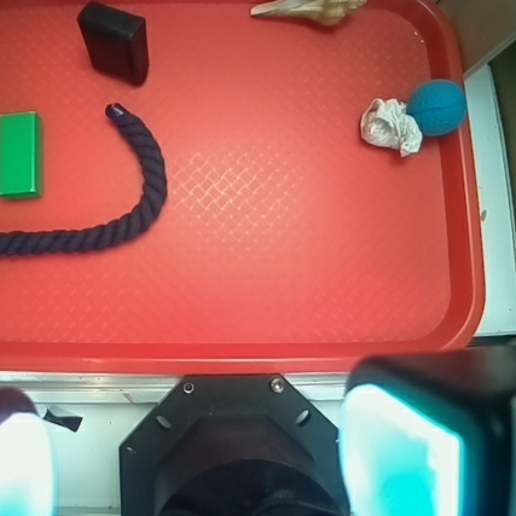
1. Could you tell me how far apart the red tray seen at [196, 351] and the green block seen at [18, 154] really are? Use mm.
The distance is about 188 millimetres.
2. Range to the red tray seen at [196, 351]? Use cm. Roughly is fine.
27 centimetres from the camera.
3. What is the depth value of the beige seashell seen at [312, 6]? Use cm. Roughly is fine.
It's about 30 centimetres away.
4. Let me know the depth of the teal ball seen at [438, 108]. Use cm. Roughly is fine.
Depth: 27 centimetres.
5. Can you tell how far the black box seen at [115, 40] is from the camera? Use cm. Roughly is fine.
Depth: 26 centimetres.
